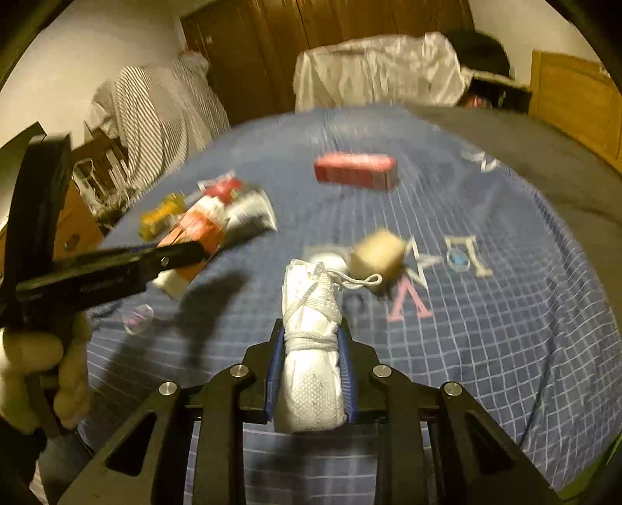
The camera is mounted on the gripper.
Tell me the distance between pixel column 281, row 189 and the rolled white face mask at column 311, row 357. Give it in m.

About 0.336 metres

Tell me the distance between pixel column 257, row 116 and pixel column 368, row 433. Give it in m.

About 2.882 metres

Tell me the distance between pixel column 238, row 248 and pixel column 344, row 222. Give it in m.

About 0.127 metres

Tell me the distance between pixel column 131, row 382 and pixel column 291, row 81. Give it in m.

About 2.195 metres

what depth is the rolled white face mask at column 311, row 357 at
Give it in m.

About 0.094 metres

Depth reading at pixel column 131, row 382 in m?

About 0.153 metres

